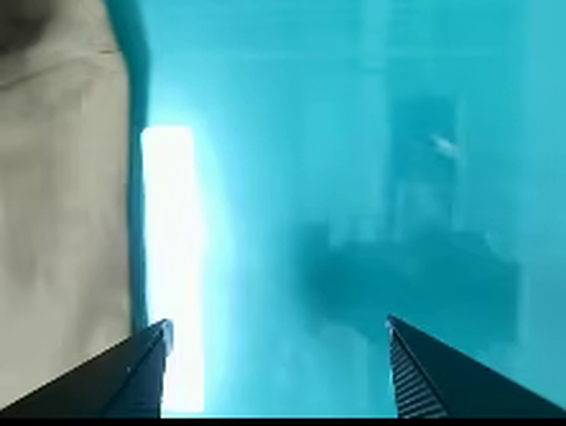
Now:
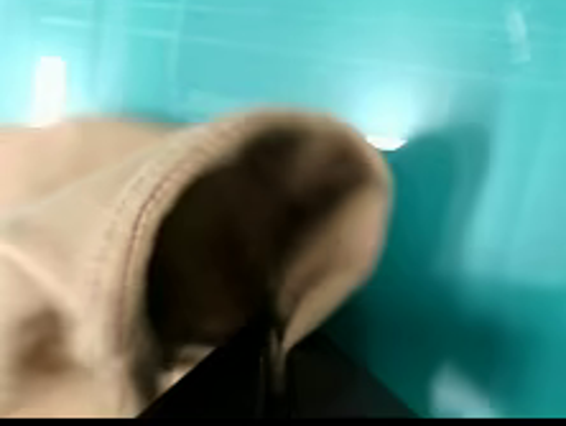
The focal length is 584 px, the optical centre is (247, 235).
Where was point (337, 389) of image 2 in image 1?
on the gripper
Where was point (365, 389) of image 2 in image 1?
on the gripper
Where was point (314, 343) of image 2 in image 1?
on the gripper
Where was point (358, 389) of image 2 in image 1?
on the gripper
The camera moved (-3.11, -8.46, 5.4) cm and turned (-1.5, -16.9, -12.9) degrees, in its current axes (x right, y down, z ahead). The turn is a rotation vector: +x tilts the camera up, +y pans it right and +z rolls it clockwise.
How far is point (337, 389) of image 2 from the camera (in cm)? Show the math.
Match in image 1: it moves with the camera, so can't triangulate
Depth by eye ≈ 11.4 cm
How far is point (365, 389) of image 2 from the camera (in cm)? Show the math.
Match in image 1: it moves with the camera, so can't triangulate
Depth by eye ≈ 11.4 cm
